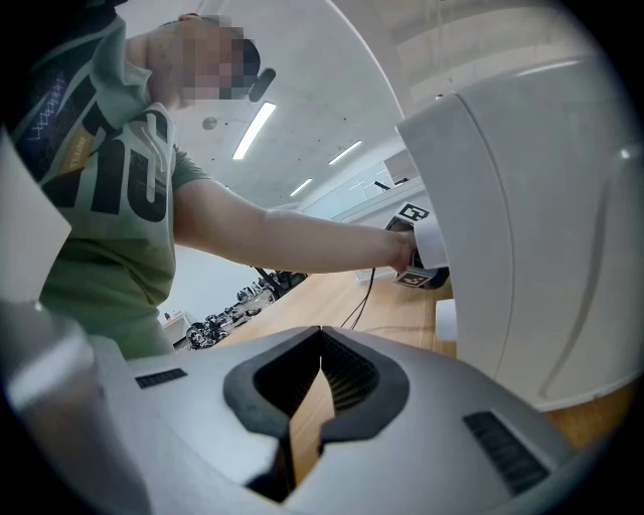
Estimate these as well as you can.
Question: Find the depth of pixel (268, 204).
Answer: Roughly 5.48 m.

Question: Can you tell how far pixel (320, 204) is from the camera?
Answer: Roughly 6.20 m.

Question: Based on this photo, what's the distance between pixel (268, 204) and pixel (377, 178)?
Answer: Roughly 4.08 m.

